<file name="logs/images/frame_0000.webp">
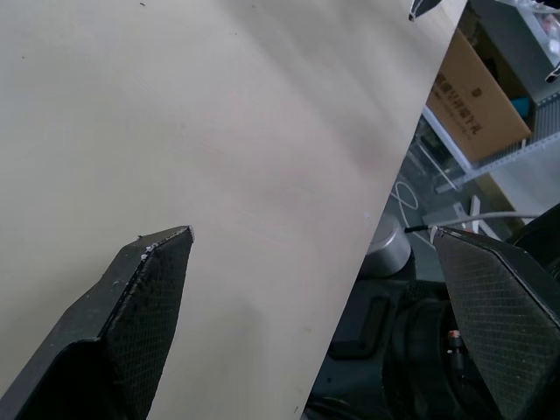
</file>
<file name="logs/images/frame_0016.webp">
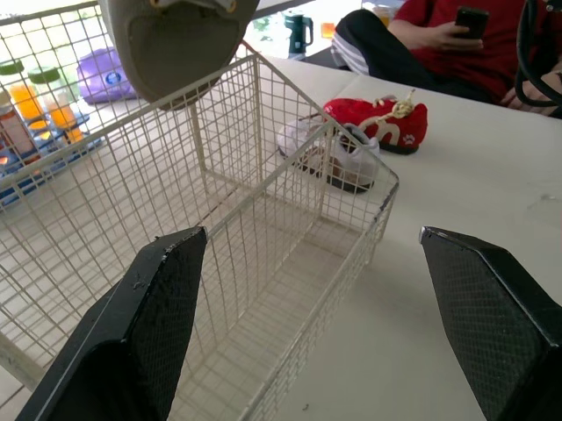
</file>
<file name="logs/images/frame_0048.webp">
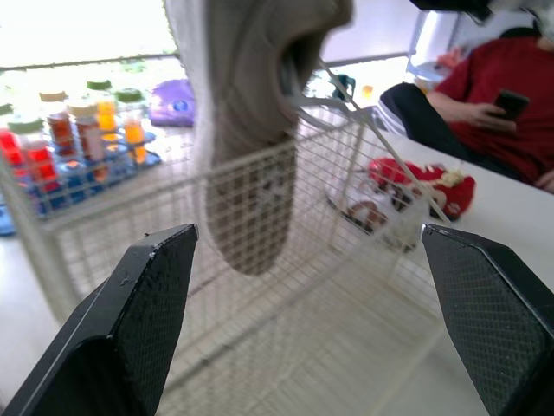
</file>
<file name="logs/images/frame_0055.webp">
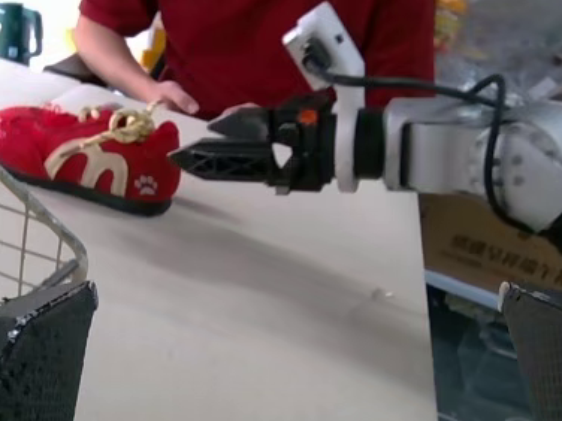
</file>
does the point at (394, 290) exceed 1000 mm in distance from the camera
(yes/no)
No.
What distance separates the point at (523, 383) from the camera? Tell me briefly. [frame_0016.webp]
Close to 60 mm.
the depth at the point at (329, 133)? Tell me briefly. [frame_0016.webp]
About 296 mm from the camera.
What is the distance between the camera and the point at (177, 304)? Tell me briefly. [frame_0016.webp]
That's 76 mm.
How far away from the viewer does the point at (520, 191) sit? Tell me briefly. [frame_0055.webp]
Maybe 361 mm.
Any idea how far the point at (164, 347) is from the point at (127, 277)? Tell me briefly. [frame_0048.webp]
It's about 20 mm.
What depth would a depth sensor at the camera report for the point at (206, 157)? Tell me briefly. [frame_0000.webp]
Maybe 126 mm.
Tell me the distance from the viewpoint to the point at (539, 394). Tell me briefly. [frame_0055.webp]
91 mm or so.
